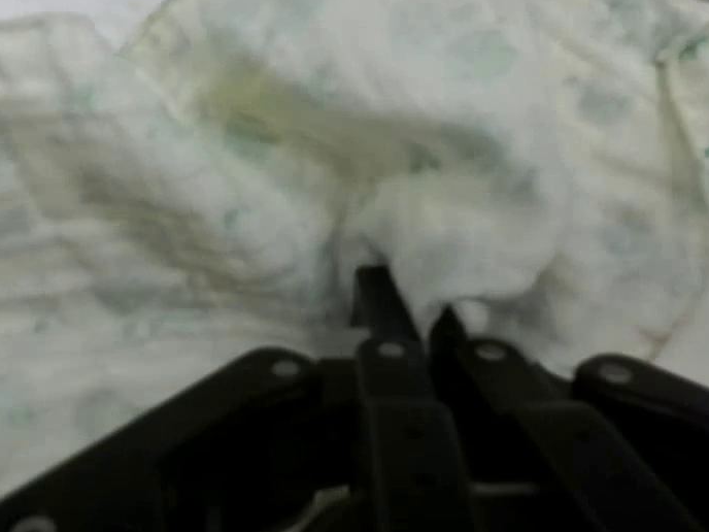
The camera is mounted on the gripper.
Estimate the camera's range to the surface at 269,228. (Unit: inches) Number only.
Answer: 6.3
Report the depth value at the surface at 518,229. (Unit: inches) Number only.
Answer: 6.2
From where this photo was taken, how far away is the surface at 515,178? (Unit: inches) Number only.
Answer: 6.2
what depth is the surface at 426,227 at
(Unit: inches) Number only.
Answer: 6.1
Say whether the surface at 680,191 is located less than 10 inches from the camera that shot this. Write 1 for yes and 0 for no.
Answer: 1
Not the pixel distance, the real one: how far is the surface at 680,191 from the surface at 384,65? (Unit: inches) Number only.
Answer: 2.8
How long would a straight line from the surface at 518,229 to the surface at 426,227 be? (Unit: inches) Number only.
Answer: 0.7
